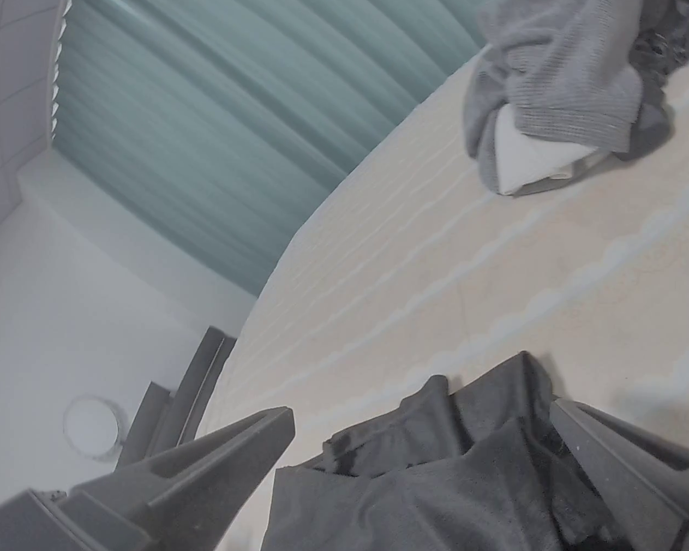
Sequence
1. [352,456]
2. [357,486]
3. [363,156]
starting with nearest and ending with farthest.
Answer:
[357,486] < [352,456] < [363,156]

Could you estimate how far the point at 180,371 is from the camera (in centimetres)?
232.9

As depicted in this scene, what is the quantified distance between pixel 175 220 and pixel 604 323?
8.833 feet

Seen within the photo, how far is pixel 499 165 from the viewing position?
0.210 m

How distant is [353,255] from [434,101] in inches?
25.53

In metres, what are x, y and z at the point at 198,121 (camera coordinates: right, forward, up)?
(-0.948, 1.587, 0.920)

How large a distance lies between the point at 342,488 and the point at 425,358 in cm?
11.9

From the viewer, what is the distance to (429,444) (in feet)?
0.480

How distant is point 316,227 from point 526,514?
1070 mm

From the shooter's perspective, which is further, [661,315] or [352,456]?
[352,456]

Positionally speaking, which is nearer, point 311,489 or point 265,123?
point 311,489

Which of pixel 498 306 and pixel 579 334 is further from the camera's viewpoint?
pixel 498 306

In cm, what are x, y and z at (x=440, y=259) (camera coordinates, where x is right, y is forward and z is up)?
(9.4, 26.6, 1.5)

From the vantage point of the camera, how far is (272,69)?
1.277 m

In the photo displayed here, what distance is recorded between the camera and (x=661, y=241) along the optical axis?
89 mm

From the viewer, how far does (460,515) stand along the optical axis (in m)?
0.099

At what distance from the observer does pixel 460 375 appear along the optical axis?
174mm

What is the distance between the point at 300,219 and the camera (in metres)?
1.942

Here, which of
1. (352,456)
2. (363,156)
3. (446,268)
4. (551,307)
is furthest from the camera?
(363,156)

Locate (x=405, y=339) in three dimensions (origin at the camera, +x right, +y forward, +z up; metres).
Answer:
(0.054, 0.248, -0.058)

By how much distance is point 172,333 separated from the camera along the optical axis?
7.937 ft

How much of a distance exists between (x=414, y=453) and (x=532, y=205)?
0.205m

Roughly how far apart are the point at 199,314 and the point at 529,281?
264.2 centimetres
